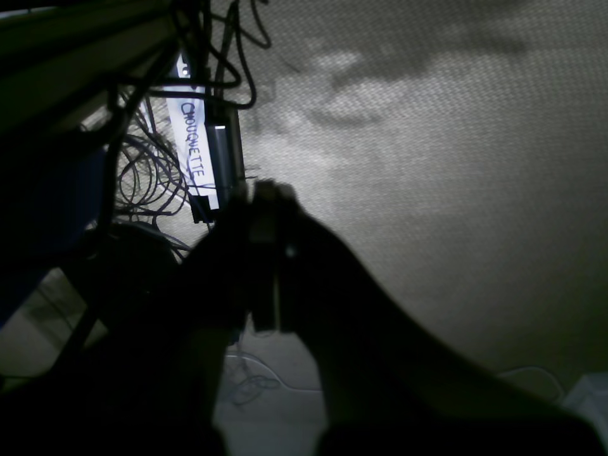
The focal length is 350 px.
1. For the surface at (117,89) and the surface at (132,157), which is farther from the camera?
surface at (132,157)
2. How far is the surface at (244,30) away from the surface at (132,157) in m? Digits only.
0.315
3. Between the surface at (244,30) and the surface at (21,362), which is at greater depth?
surface at (21,362)
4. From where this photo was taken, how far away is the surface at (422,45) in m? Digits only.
0.603
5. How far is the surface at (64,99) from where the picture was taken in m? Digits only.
0.194
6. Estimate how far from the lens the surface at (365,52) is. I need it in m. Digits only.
0.601
